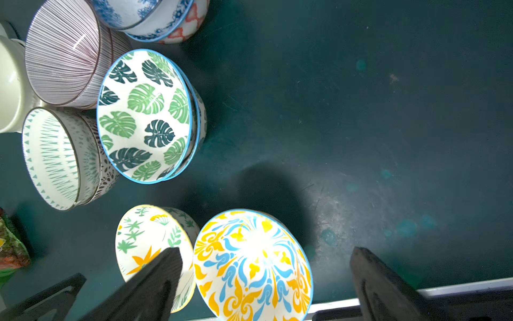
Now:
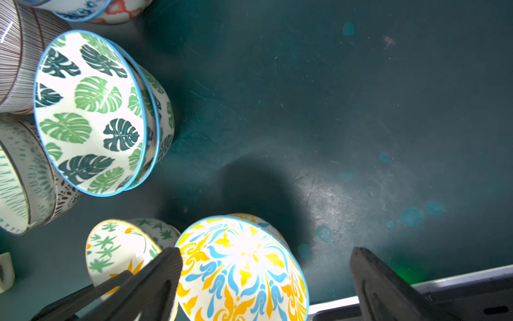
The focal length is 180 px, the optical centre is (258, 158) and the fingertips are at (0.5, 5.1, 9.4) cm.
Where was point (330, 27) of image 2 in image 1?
[346, 62]
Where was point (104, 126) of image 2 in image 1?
[146, 125]
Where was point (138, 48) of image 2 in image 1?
[180, 63]
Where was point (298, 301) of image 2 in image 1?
[303, 292]
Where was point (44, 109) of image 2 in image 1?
[104, 107]
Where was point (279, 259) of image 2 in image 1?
[286, 256]
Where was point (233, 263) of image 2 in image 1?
[244, 256]
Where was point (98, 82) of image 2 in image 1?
[147, 89]
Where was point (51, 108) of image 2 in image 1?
[110, 107]
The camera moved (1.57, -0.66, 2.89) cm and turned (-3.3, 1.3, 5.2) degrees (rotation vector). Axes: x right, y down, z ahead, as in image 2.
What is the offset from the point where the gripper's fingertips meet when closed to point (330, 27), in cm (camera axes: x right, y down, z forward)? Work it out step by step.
Match in image 1: (346, 62)
Lens distortion: small
Without the rotation = (346, 62) rotated by (3.3, -1.3, -5.2) degrees = (334, 42)
Disparity in y = 42 − 27 = 15 px
Pixels from centre = 42 − 158 = -116 px
Depth = (focal length × move down − pixels from centre × move ahead) / disparity = (180 × (-0.66) − (-116) × 2.89) / 15 = (-118.8 − (-335.24)) / 15 = 216.44 / 15 = 14.4 cm
Right of the camera ≈ 5.8 cm
Down from the camera ≈ -9.7 cm
Offset = (right, down, depth) − fingertips = (5.8, -9.7, 14.4) − (0.5, 5.1, 9.4) = (5.3, -14.8, 5.0) cm
Would closing now pinch that exact spot? no
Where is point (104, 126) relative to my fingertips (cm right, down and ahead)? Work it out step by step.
Match in image 1: (146, 125)
Lens distortion: small
Without the rotation = (146, 125) rotated by (3.3, -1.3, -5.2) degrees = (136, 124)
Disparity in x = 136 − 104 = 32 px
Pixels from centre = 136 − 258 = -122 px
Depth = (focal length × move right − pixels from centre × move ahead) / disparity = (180 × 1.57 − (-122) × 2.89) / 32 = (282.6 − (-352.58)) / 32 = 635.18 / 32 = 19.8 cm
Right of the camera ≈ -17.0 cm
Down from the camera ≈ -3.3 cm
Offset = (right, down, depth) − fingertips = (-17.0, -3.3, 19.8) − (0.5, 5.1, 9.4) = (-17.5, -8.4, 10.4) cm
Would closing now pinch that exact spot? no
